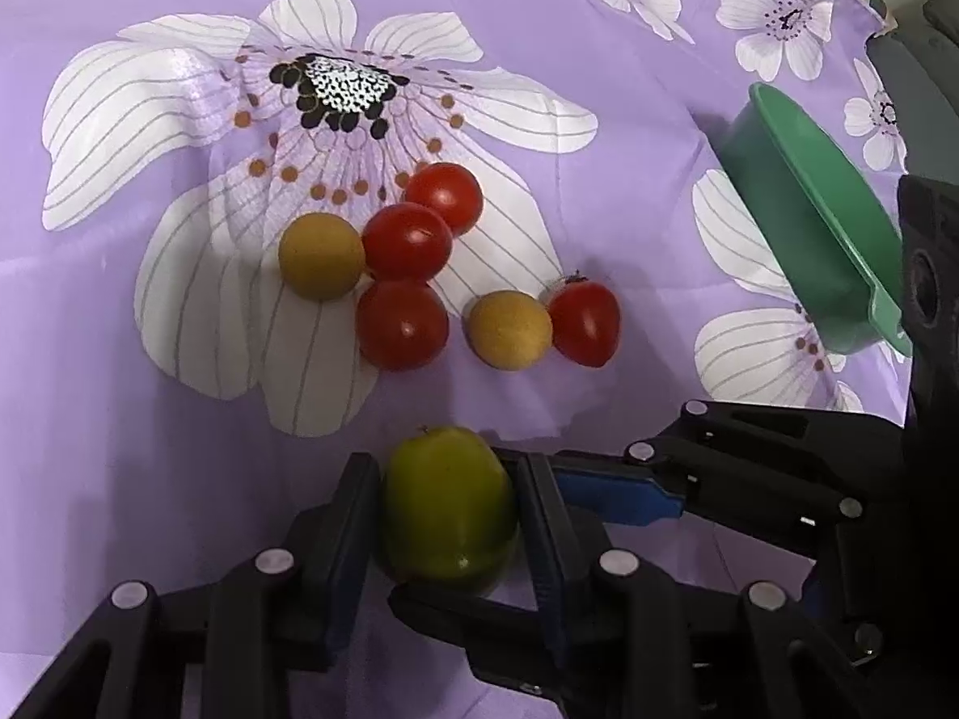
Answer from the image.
Panning which way, left or right, would be sensible if you want the purple flowered cloth @ [124, 48] centred in the shot?
A. left
B. right
A. left
With x increasing rightward, is the step dx from the yellow fruit @ [323, 255] to the image centre positive?
A. yes
B. no
A. yes
To push the purple flowered cloth @ [124, 48] off the nearer of the photo's left and right edges, which side of it do I poke, left or right?
A. left
B. right
B. right
